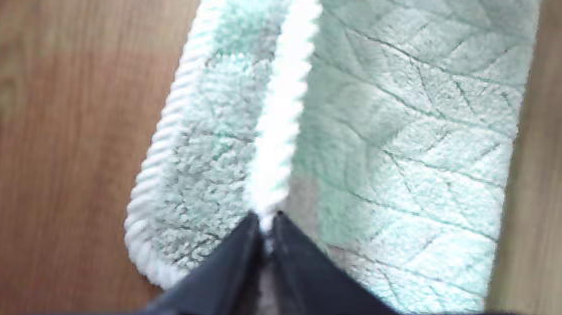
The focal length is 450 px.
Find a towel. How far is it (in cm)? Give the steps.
Pixel: (387, 81)
Edge pixels: (184, 52), (518, 114)
Span in pixels = √((518 - 184)² + (114 - 52)²) = 340 px
True span ≈ 14.2 cm
Depth = focal length × true span / span in pixels = 450 × 14.2 / 340 = 18.8 cm
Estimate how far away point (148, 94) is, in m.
0.20
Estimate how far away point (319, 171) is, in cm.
18.3
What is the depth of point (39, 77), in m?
0.20
